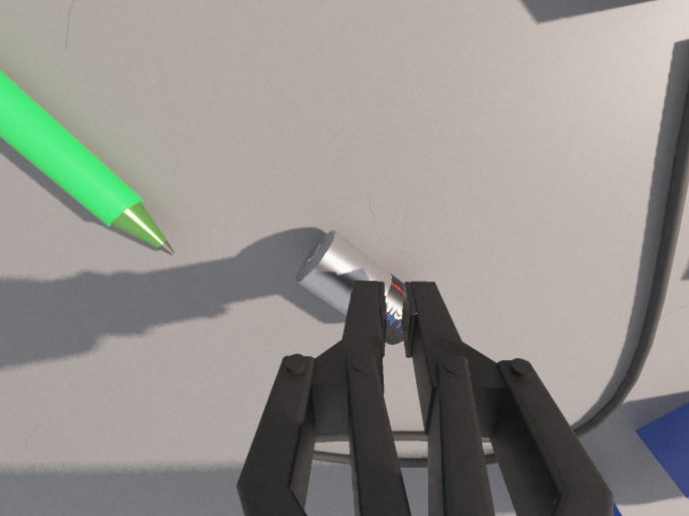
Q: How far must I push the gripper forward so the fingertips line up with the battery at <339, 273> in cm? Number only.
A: 1
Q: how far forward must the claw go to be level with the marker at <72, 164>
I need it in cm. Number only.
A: 2
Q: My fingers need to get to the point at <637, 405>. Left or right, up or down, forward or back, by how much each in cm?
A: right 15, down 10, forward 4
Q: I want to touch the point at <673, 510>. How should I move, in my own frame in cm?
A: right 23, down 23, forward 4
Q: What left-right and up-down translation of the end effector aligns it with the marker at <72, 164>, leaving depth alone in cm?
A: left 11, up 4
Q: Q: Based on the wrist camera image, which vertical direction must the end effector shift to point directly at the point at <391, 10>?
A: up
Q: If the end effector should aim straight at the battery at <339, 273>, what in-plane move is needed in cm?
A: left 2, up 0
